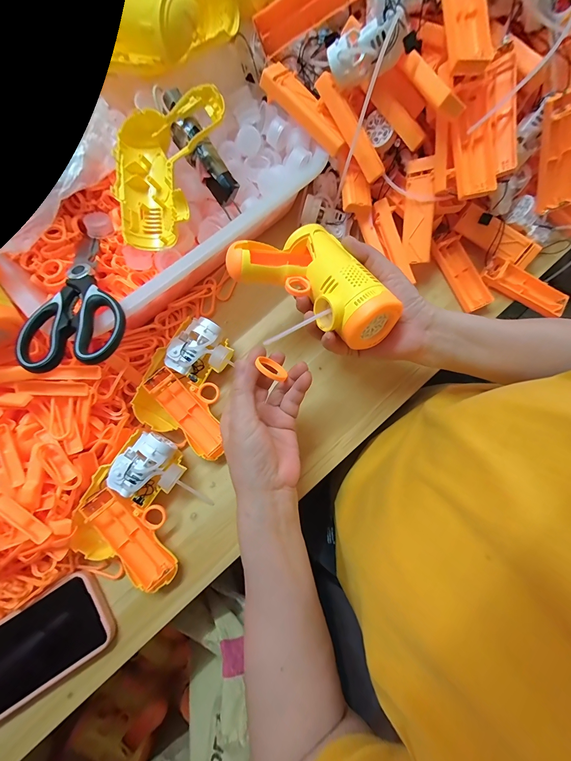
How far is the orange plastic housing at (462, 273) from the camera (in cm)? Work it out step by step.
Edge pixels: (439, 236), (481, 309)
Actual size ≈ 10.7 cm
Apparent size = √((481 - 439)² + (309 - 236)²) = 84 px
Focal length ≈ 290 px
Depth = focal length × actual size / apparent size = 290 × 10.7 / 84 = 36.9 cm
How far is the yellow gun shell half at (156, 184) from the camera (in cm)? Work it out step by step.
Edge pixels: (202, 84), (145, 251)
Actual size ≈ 18.6 cm
Apparent size = √((202 - 145)² + (251 - 84)²) = 176 px
Depth = focal length × actual size / apparent size = 290 × 18.6 / 176 = 30.6 cm
